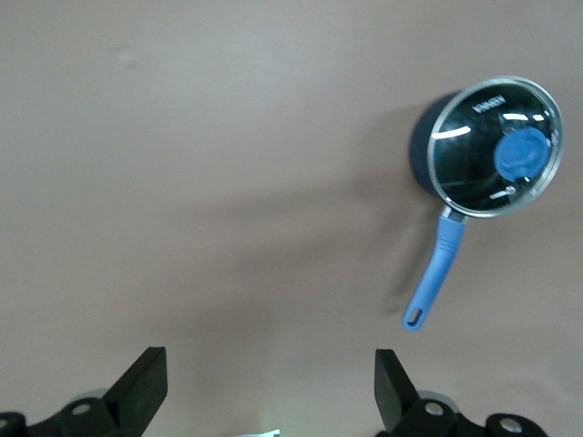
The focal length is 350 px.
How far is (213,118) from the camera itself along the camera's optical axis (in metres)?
0.482

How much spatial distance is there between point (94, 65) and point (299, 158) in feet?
0.965

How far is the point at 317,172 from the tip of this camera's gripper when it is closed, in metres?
0.378

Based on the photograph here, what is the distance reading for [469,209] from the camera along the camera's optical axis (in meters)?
0.464

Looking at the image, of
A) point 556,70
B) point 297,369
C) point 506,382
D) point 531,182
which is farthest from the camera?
point 506,382

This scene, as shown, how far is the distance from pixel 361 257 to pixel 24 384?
59.3cm

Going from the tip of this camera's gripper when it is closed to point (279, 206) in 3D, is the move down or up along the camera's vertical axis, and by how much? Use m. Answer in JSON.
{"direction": "up", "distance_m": 0.086}

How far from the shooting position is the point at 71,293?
0.541 m

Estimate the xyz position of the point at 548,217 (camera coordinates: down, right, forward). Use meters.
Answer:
(-0.009, 0.407, 0.559)

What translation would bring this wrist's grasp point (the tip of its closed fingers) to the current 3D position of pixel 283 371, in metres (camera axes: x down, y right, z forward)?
(0.196, -0.008, 0.444)

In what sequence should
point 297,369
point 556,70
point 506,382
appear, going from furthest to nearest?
point 506,382
point 297,369
point 556,70

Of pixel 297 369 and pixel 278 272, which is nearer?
pixel 278 272

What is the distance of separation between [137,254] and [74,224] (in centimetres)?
9.7

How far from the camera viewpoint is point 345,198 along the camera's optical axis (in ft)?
1.734

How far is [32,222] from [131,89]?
0.244 metres

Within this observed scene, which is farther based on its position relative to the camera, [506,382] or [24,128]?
[506,382]

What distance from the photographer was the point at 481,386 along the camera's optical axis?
646mm

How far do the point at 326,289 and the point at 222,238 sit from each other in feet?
0.601

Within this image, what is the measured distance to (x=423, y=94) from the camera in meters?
0.493

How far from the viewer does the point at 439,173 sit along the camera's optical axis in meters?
0.449

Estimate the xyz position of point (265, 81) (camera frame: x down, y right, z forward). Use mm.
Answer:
(-190, -39, 474)

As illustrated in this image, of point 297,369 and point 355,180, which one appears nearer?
point 355,180

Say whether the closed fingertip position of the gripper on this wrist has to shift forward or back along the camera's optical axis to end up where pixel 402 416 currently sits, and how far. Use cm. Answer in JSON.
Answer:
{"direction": "back", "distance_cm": 5.1}

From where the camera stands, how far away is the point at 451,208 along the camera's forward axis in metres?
0.467

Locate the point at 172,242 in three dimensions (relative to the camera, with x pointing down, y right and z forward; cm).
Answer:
(3.0, -18.3, 52.9)

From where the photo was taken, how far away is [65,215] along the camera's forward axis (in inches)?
19.92

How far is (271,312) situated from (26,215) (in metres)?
0.387
